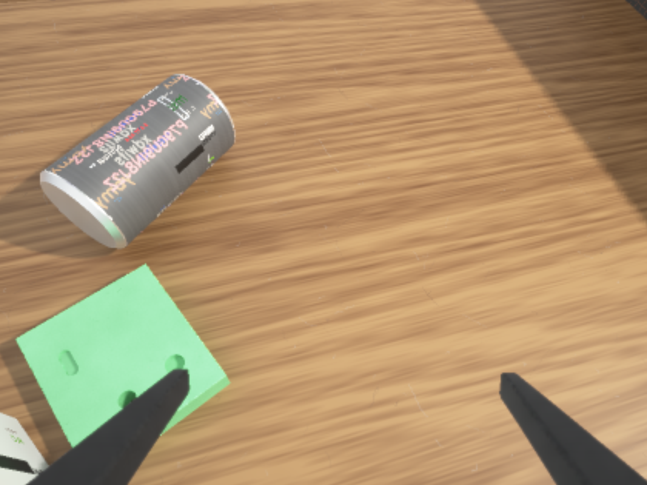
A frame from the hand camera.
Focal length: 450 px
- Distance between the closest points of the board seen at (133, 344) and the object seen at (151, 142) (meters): 0.018m
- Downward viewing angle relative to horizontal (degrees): 57 deg
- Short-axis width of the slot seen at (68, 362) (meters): 0.007m
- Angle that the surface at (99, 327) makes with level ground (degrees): 0 deg
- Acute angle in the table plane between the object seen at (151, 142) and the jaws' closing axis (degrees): 60 deg
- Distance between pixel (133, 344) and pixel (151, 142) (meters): 0.128m
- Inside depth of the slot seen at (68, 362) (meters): 0.003m
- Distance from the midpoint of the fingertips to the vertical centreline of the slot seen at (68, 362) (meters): 0.155m
